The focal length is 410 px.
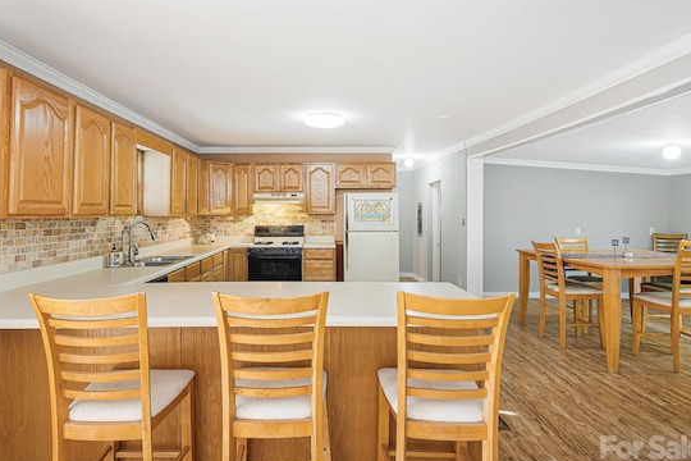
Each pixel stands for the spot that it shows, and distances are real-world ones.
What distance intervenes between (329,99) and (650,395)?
130 inches

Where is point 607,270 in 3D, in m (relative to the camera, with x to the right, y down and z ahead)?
(2.23, 0.35, 3.63)

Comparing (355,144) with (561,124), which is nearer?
(561,124)

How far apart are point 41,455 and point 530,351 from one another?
153 inches

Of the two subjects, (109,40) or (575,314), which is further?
(575,314)

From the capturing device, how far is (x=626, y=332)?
4.71 m

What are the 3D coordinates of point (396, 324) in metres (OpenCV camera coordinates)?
(0.21, 0.41, 1.77)

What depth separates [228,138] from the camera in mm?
5018

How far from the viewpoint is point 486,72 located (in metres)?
2.85

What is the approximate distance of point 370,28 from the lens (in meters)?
2.16

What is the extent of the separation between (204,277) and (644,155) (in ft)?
19.8

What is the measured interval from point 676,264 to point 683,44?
2034mm

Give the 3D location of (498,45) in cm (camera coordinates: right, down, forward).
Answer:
(87, -106, 241)

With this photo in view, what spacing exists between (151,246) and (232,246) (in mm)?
1261

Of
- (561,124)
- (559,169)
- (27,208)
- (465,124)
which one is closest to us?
(27,208)

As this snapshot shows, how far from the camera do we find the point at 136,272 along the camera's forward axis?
3062mm

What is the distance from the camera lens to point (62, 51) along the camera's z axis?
7.80ft

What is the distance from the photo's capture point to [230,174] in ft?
17.8

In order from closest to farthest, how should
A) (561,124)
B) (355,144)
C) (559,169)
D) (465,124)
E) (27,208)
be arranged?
(27,208), (561,124), (465,124), (355,144), (559,169)

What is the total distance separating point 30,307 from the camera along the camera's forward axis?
1.81 m

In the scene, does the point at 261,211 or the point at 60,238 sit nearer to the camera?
the point at 60,238

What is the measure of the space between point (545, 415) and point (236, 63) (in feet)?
10.0

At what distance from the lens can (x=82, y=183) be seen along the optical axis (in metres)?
2.36
